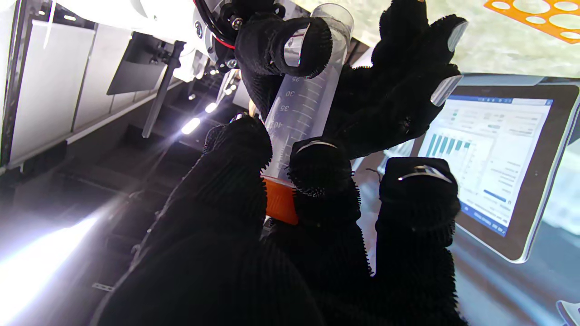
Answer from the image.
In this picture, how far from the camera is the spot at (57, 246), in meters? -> 2.29 metres
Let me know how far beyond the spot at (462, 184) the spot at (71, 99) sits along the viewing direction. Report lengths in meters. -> 2.41 metres
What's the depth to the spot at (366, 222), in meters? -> 0.87 metres
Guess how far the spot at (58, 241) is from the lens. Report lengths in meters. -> 2.33 metres
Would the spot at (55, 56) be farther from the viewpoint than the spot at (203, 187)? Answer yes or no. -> yes
